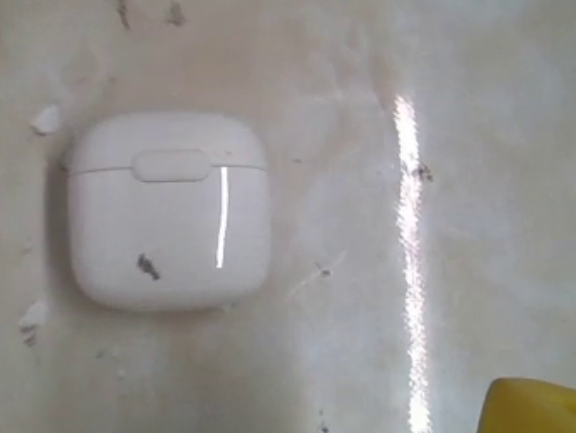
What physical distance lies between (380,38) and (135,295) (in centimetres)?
9.6

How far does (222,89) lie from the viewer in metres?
0.171

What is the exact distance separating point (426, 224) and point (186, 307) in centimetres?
6.6

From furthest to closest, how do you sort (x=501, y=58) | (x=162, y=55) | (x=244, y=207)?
(x=501, y=58), (x=162, y=55), (x=244, y=207)

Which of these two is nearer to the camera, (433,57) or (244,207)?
(244,207)

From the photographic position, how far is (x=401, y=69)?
0.599 ft

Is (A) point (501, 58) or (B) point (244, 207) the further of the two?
(A) point (501, 58)

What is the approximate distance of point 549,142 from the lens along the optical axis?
18.8cm

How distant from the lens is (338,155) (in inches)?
6.85

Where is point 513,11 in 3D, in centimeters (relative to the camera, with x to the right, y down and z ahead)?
(6.2, -5.7, 19.3)

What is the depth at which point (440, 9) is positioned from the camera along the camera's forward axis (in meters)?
0.189

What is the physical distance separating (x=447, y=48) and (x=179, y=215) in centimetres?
9.2

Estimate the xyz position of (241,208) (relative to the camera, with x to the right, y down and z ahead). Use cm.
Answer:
(-1.0, -0.2, 14.6)

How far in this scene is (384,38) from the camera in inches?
7.21

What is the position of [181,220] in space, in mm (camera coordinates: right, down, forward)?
(-22, 1, 140)

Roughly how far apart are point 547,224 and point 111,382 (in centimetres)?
11.6

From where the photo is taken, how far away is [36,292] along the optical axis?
15.1cm

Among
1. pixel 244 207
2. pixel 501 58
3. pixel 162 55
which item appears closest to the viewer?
pixel 244 207

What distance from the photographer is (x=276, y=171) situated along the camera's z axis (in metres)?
0.170

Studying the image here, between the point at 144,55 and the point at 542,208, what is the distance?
4.32 inches

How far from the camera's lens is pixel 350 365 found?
6.49 inches

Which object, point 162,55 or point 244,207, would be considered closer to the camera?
point 244,207

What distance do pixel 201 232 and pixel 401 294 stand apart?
0.184ft
